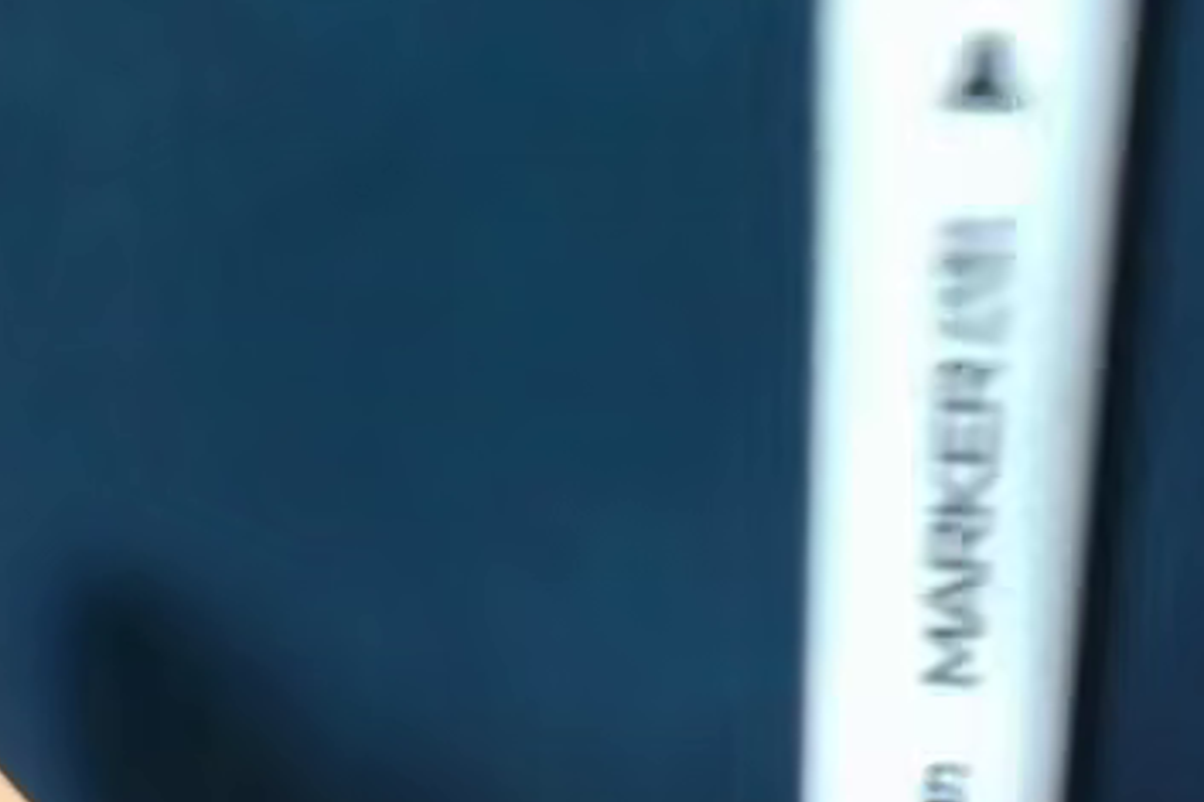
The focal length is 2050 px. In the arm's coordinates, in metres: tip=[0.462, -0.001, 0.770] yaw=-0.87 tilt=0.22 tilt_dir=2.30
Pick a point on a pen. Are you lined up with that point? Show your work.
Pen: at (987, 377)
Going straight down, the gripper lands at: (657, 539)
Error right in the image ≈ 0.020 m
Error up in the image ≈ 0.021 m
Image right, in the arm's axes = (cos(yaw), sin(yaw)) = (cos(-0.87), sin(-0.87)) = (0.645, -0.764)
Image up, in the arm's axes = (-sin(yaw), cos(yaw)) = (0.764, 0.645)
Move = error right · image right + error up · image up = 0.020 · (0.645, -0.764) + 0.021 · (0.764, 0.645) = (0.029, -0.002) m
Goal = tip + move = (0.462, -0.001) + (0.029, -0.002) = (0.491, -0.003) m
Length of the move = √(0.029² + (-0.002)²) = 0.029 m
Lined up (within 0.02 m)? 0.029 ≥ 0.02, so no
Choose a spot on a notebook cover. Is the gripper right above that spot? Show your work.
Notebook cover: at (291, 141)
Going straight down, the gripper lands at: (657, 539)
Error right in the image ≈ -0.025 m
Error up in the image ≈ 0.026 m
Image right, in the arm's axes = (cos(yaw), sin(yaw)) = (cos(-0.87), sin(-0.87)) = (0.645, -0.764)
Image up, in the arm's axes = (-sin(yaw), cos(yaw)) = (0.764, 0.645)
Move = error right · image right + error up · image up = -0.025 · (0.645, -0.764) + 0.026 · (0.764, 0.645) = (0.004, 0.036) m
Goal = tip + move = (0.462, -0.001) + (0.004, 0.036) = (0.466, 0.035) m
Length of the move = √(0.004² + 0.036²) = 0.036 m
Lined up (within 0.02 m)? 0.036 ≥ 0.02, so no
